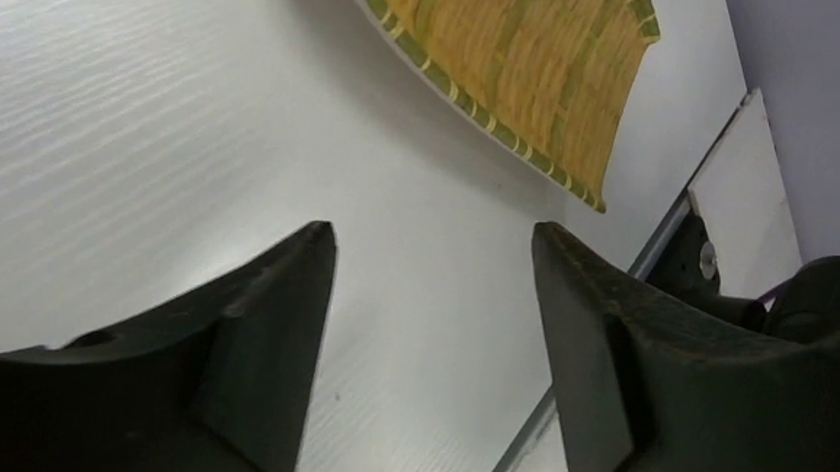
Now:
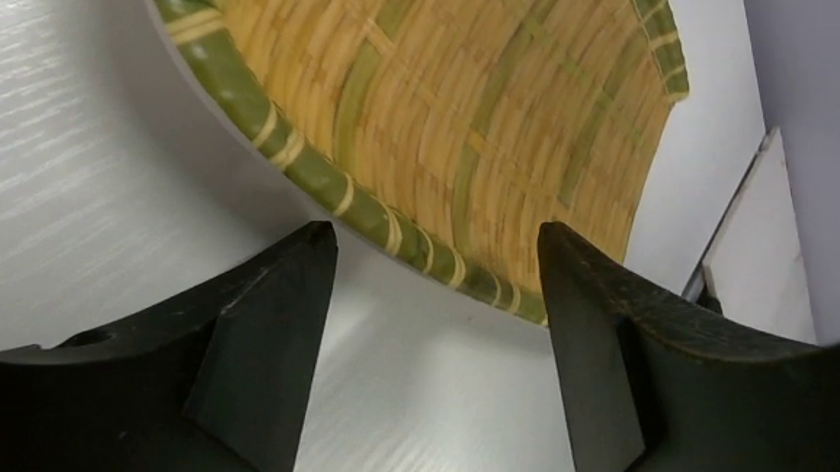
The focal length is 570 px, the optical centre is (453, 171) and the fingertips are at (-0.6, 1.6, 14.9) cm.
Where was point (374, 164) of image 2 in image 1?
[438, 56]
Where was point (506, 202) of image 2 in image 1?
[522, 98]
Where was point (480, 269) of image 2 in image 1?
[506, 127]
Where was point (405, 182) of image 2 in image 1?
[456, 72]
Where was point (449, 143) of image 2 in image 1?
[482, 55]
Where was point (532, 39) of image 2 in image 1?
out of view
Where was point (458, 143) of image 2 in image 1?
[488, 56]
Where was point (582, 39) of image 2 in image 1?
out of view
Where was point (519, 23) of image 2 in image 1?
out of view
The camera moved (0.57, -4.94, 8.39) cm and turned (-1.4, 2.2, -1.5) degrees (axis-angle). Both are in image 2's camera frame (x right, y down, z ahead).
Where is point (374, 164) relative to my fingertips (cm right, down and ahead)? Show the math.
Same point in image 1: (438, 56)
Lens distortion: small
Corrected for the turn = (438, 56) rotated by (1.4, -2.2, 1.5) degrees = (419, 41)
Parallax in y = 41 - 164 = -123 px
Pixels from centre = 41 - 171 = -130 px
Depth = (focal length * move down - pixels from centre * move ahead) / parallax = (570 * (-4.94) - (-130) * 8.39) / (-123) = (-2815.8 - (-1090.7)) / (-123) = -1725.1 / (-123) = 14.0 cm
Right of the camera = (x - centre x) * depth / focal length = (374 - 453) * 14.0 / 570 = -1.9 cm
Down from the camera = (y - centre y) * depth / focal length = (164 - 171) * 14.0 / 570 = -0.2 cm
Offset = (right, down, depth) - fingertips = (-1.9, -0.2, 14.0) - (-0.6, 1.6, 14.9) = (-1.3, -1.8, -0.9) cm
Between the fingers? maybe
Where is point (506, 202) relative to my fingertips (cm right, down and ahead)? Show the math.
Same point in image 1: (522, 98)
Lens distortion: small
Corrected for the turn = (522, 98) rotated by (1.4, -2.2, 1.5) degrees = (502, 86)
Parallax in y = 86 - 202 = -116 px
Pixels from centre = 86 - 171 = -85 px
Depth = (focal length * move down - pixels from centre * move ahead) / parallax = (570 * (-4.94) - (-85) * 8.39) / (-116) = (-2815.8 - (-713.15)) / (-116) = -2102.65 / (-116) = 18.1 cm
Right of the camera = (x - centre x) * depth / focal length = (506 - 453) * 18.1 / 570 = 1.7 cm
Down from the camera = (y - centre y) * depth / focal length = (202 - 171) * 18.1 / 570 = 1.0 cm
Offset = (right, down, depth) - fingertips = (1.7, 1.0, 18.1) - (-0.6, 1.6, 14.9) = (2.3, -0.6, 3.2) cm
Between the fingers? no
